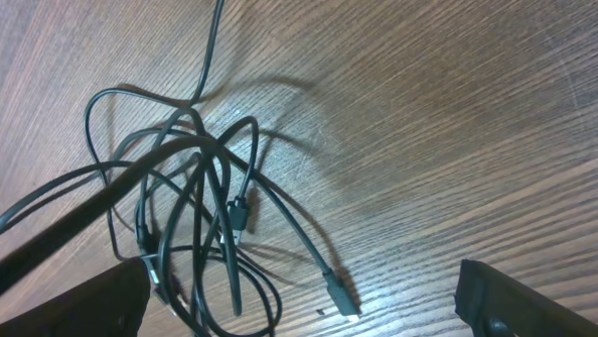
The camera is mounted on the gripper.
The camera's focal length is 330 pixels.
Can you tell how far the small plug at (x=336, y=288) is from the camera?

Approximately 20.2 centimeters

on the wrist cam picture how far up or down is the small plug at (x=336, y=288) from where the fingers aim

Down: 8.7 centimeters

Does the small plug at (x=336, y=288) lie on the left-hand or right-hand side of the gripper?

Right

